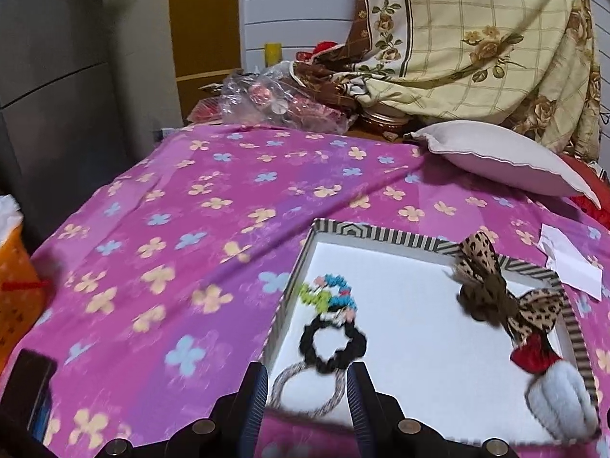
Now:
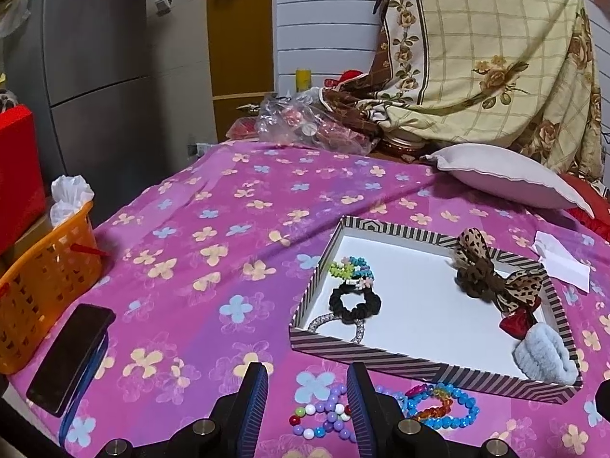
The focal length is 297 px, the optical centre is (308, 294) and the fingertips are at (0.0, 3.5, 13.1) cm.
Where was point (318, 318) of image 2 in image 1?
[286, 370]
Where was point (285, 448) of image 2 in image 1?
out of view
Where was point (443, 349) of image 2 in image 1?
[447, 402]
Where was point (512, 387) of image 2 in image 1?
[526, 449]
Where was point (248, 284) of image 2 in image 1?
[199, 320]
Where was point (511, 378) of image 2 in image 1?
[528, 443]
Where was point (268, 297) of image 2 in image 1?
[223, 337]
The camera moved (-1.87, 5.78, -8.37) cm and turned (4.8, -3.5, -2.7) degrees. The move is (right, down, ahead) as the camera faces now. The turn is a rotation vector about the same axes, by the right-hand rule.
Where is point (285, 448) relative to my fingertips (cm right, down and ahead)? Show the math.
In image 1: out of view, so can't triangulate
Estimated depth: about 22.8 cm
Right of the camera: about -2.0 cm
Down from the camera: about 13.1 cm
From the fingertips = (right, down, depth) - fingertips = (-2.0, 13.1, 22.8) - (0.0, 3.5, 13.1) = (-2.0, 9.6, 9.7) cm
Would closing now pinch that exact spot? no
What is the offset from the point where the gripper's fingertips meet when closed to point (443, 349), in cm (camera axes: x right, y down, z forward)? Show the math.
In image 1: (447, 402)
Lens distortion: too large to triangulate
Estimated depth: about 29.9 cm
Right of the camera: about 14.8 cm
Down from the camera: about 6.1 cm
From the fingertips = (right, down, depth) - fingertips = (14.8, 6.1, 29.9) - (0.0, 3.5, 13.1) = (14.8, 2.6, 16.8) cm
Would closing now pinch that exact spot? no
